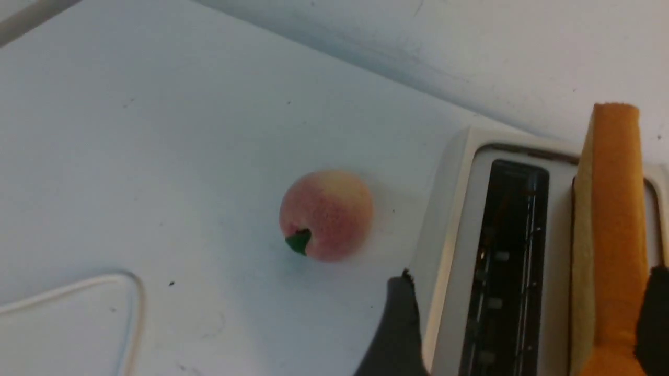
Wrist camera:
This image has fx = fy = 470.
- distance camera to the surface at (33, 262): 417 millimetres
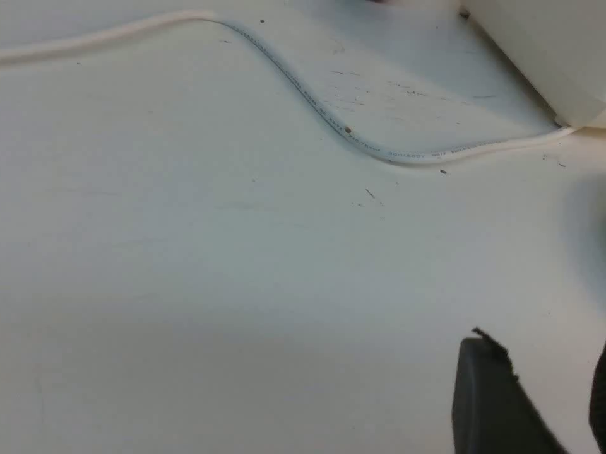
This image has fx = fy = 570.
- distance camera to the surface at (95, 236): 248 millimetres
